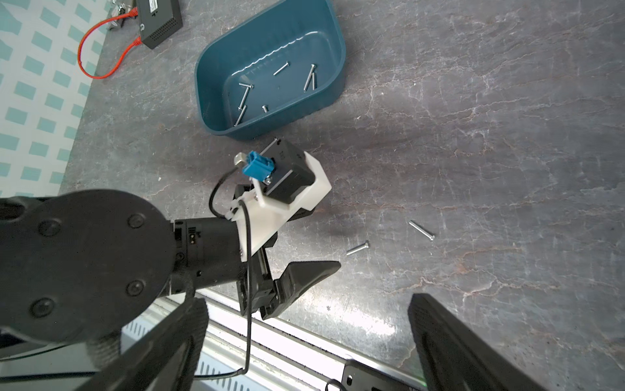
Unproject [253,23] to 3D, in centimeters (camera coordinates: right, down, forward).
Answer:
(-8.8, -24.9, 35.1)

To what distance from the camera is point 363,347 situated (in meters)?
0.290

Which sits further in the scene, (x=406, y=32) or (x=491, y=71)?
(x=406, y=32)

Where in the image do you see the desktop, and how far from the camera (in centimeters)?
[490,152], 27.8 centimeters

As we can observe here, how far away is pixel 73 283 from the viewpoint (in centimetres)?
8.8

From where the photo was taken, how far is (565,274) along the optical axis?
0.240m

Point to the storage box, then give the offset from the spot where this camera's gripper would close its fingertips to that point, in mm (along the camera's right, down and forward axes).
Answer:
(291, 119), offset (-27, -156, 258)

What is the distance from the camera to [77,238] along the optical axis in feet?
0.305

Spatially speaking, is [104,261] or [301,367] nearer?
[104,261]

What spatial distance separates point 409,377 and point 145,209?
328 millimetres

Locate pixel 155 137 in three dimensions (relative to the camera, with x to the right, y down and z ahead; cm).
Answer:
(-32.8, -10.4, 47.1)

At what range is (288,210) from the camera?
6.23 inches

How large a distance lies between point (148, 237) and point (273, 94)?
1.103ft

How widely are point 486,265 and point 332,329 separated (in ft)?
0.687

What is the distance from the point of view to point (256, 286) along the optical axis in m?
0.169

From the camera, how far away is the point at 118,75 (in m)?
0.547

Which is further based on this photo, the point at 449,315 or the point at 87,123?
the point at 87,123

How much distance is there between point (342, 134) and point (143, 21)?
1.777ft

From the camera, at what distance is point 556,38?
0.273 meters
